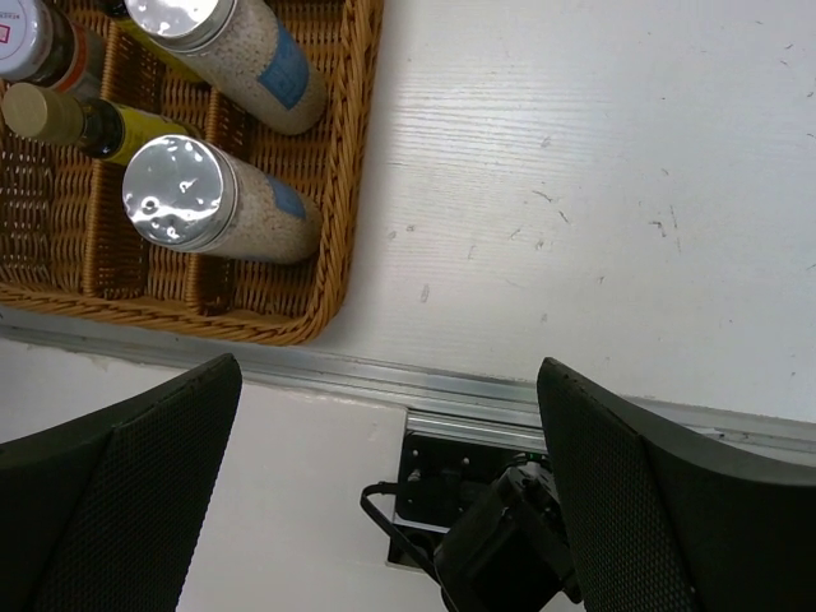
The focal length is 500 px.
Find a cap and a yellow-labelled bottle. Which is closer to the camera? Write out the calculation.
Cap: at (180, 190), depth ≈ 24.4 cm
Yellow-labelled bottle: at (106, 130), depth ≈ 29.7 cm
Depths: 24.4 < 29.7
Closer: cap
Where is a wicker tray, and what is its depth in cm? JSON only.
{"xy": [74, 260], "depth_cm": 42.8}
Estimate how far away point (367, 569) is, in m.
0.401
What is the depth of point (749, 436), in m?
0.356
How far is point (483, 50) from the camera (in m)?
0.372
